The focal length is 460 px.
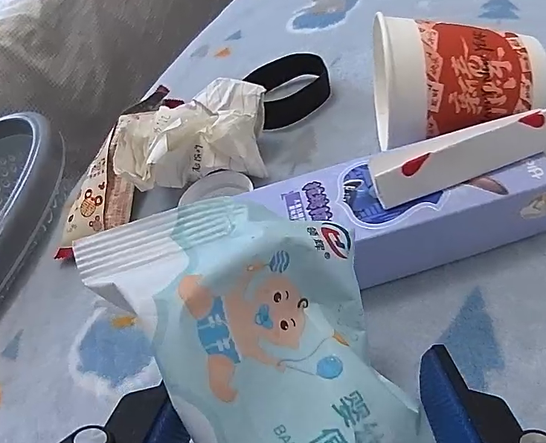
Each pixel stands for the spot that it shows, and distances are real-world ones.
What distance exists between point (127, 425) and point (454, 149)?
0.139 metres

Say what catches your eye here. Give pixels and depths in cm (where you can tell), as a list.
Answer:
- black band (295,90)
- purple box (448,209): 15.8 cm
- red paper cup (455,79): 17.8 cm

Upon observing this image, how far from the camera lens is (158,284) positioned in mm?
99

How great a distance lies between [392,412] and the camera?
10.0cm

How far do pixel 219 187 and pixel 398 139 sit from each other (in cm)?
9.5

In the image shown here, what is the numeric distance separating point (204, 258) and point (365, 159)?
104mm

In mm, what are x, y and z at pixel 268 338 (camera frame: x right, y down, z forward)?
(-1, 27, 102)

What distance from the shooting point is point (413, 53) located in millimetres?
179

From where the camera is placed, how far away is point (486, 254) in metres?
0.176

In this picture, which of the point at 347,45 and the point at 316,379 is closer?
the point at 316,379

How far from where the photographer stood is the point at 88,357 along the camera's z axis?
19.9 cm

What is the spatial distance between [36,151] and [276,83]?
171 millimetres

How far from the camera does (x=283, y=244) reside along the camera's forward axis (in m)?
0.108

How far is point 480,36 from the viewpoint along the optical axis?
0.595 ft

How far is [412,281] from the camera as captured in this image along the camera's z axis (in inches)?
7.03

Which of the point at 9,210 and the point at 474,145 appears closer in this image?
the point at 474,145

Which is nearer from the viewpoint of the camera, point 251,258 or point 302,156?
point 251,258

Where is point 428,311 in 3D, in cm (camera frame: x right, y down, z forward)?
(6.0, 3.5, 16.8)
